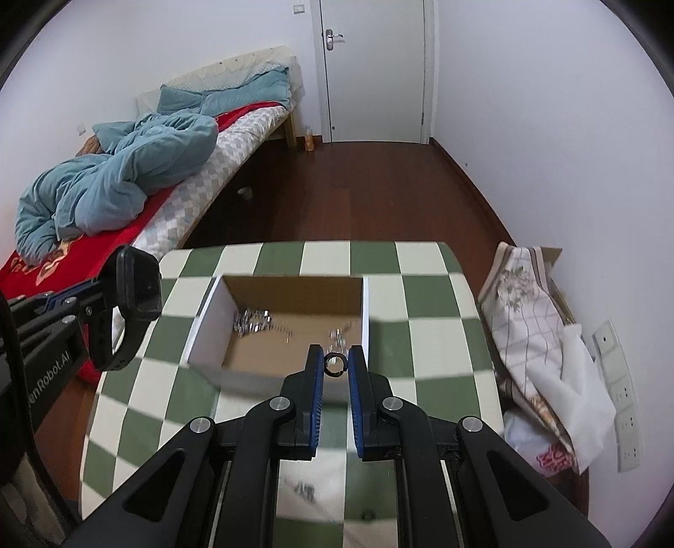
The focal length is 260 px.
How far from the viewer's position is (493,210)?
44.82 inches

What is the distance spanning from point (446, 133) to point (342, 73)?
0.942 metres

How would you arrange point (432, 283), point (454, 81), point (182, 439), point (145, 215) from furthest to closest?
point (454, 81) > point (145, 215) > point (432, 283) > point (182, 439)

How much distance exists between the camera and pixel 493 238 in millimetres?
1133

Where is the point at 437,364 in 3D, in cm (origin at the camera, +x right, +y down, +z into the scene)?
(12.2, 9.4, 28.4)

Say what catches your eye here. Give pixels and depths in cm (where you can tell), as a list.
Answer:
- small ring (335, 363)
- cardboard box (365, 312): 25.4 cm

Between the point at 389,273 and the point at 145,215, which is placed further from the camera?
the point at 145,215

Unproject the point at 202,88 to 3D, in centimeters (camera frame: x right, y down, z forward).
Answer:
(-111.2, -165.7, 149.1)

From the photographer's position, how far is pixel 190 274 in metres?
0.411

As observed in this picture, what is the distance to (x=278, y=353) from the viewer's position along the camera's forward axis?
30.6cm

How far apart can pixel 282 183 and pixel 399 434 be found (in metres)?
1.687

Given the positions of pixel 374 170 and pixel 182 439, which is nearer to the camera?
pixel 182 439

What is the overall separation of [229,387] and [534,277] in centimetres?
78.3

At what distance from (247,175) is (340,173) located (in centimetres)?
68.9

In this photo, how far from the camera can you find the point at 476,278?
38.20 inches

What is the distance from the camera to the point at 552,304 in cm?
57.8

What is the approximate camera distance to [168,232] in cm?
53.0

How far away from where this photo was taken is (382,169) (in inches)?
64.25
